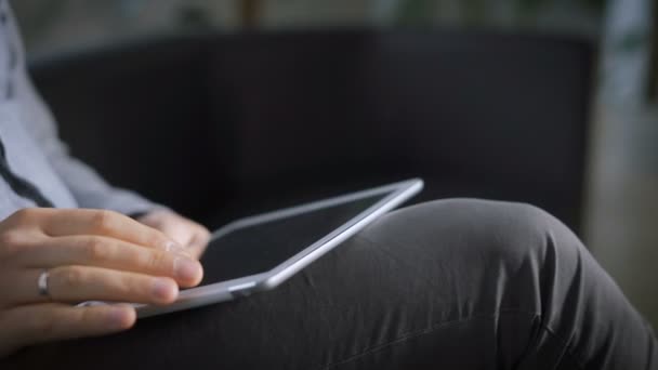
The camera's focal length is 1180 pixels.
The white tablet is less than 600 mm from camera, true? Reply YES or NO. NO.
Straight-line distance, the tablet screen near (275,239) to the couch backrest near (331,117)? 663 mm.
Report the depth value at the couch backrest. 1419 mm.
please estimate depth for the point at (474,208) 736 mm.
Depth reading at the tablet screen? 767 mm.
